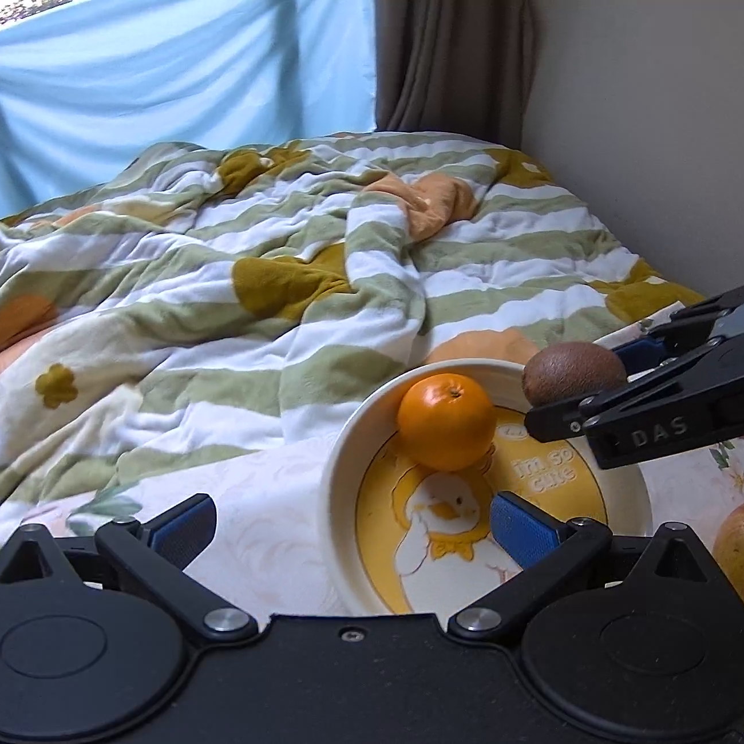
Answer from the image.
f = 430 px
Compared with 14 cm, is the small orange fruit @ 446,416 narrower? Yep.
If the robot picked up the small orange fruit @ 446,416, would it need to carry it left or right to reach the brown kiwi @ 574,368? right
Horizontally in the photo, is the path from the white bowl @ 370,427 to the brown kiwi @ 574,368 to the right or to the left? right
